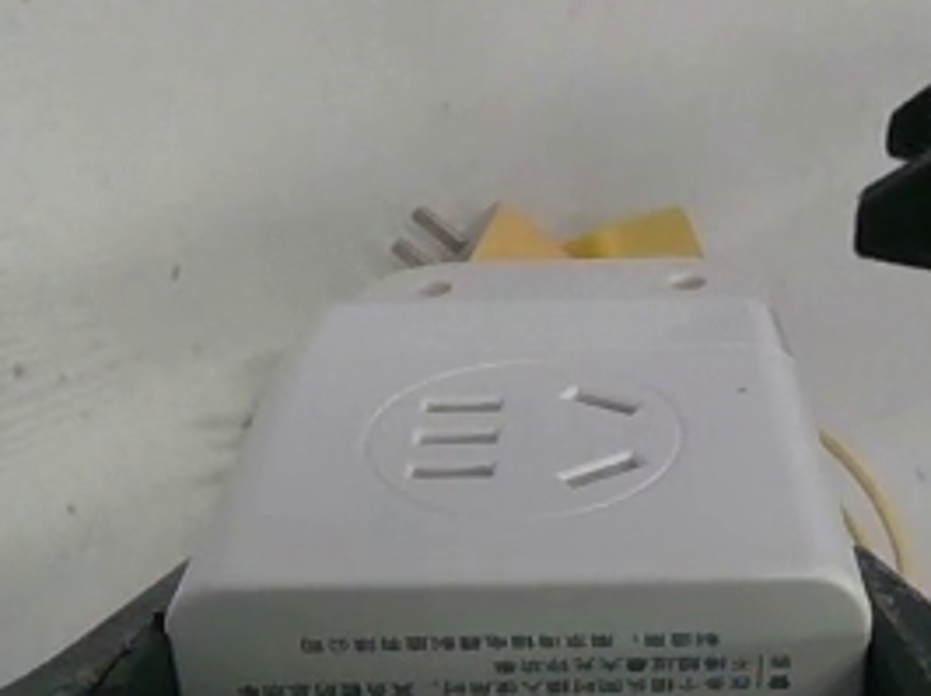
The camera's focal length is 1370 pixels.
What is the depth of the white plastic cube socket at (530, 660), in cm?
11.7
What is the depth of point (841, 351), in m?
0.48
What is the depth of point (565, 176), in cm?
41.1
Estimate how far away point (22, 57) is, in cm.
30.3
